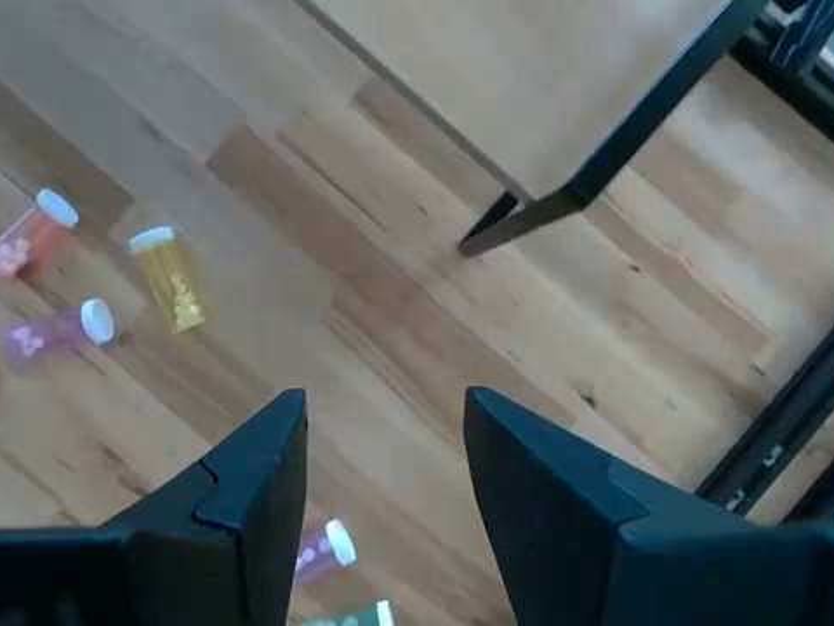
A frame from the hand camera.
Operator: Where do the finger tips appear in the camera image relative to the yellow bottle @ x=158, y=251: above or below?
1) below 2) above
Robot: 1) below
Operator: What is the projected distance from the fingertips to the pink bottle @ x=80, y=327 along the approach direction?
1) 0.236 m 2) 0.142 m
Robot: 1) 0.236 m
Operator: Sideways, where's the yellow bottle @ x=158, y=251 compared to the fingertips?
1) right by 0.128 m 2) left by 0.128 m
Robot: 2) left by 0.128 m
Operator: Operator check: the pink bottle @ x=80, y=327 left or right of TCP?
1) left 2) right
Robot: 1) left
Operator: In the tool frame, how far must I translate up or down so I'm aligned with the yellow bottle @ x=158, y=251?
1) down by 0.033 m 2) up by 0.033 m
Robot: 1) down by 0.033 m
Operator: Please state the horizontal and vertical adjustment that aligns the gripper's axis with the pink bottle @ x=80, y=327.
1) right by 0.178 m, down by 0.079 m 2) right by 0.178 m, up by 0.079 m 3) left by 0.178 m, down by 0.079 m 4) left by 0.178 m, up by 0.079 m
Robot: 3) left by 0.178 m, down by 0.079 m
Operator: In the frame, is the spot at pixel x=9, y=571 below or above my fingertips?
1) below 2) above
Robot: 1) below
